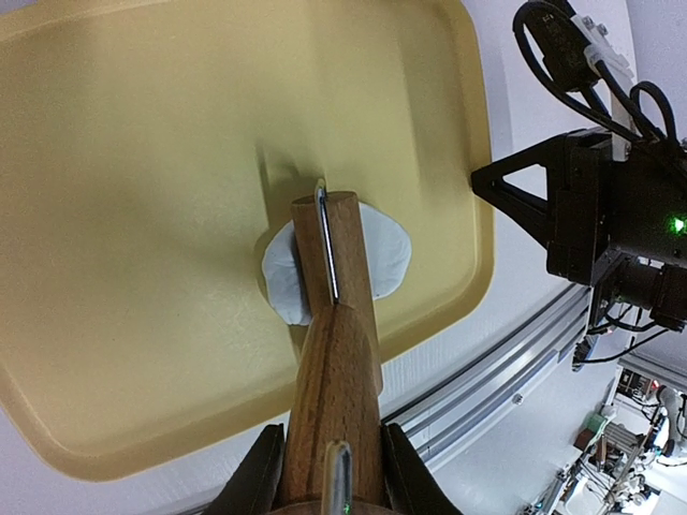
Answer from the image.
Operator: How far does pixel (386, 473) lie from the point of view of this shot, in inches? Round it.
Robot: ~3 inches.
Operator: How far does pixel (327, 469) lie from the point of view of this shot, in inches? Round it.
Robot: ~3 inches.
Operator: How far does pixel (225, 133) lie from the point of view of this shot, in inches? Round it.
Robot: ~6 inches.
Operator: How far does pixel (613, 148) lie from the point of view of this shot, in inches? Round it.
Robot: ~5 inches.
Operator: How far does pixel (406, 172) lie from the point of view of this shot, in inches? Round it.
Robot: ~8 inches.
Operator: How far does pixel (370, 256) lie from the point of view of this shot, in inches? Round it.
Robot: ~7 inches.
